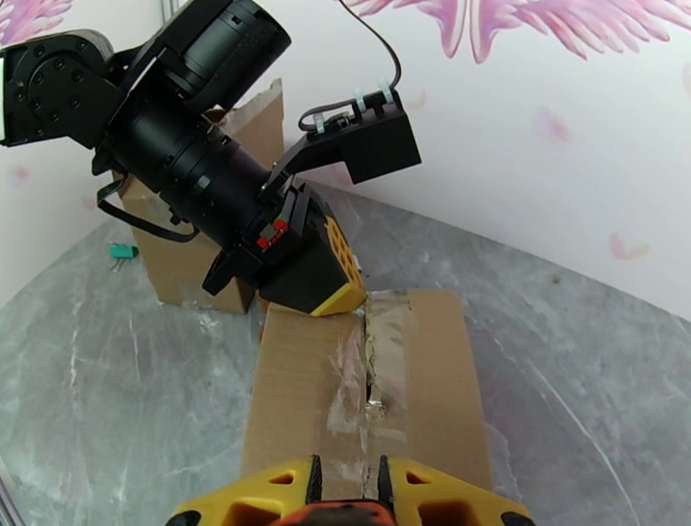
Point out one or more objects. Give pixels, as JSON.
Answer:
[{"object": "clear tape", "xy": [373, 360]}]

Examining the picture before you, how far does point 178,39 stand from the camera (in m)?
0.169

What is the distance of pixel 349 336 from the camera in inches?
10.05

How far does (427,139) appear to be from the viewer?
0.559 metres

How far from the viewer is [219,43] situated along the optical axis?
0.177 metres

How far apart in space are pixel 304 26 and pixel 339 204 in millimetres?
308

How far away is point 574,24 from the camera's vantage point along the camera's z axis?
13.79 inches

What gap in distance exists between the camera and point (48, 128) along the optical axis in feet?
0.486

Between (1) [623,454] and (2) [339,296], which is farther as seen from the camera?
(1) [623,454]

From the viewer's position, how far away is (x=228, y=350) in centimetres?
43.5

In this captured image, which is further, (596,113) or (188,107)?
(596,113)

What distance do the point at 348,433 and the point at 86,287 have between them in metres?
0.513

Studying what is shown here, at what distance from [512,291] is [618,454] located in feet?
0.876

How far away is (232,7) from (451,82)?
396 millimetres

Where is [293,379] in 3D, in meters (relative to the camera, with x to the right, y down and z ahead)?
(-0.032, 0.070, 0.234)

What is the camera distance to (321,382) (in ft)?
0.762

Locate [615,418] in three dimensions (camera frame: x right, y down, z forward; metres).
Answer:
(0.307, 0.173, 0.340)

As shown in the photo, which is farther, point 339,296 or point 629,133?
point 629,133
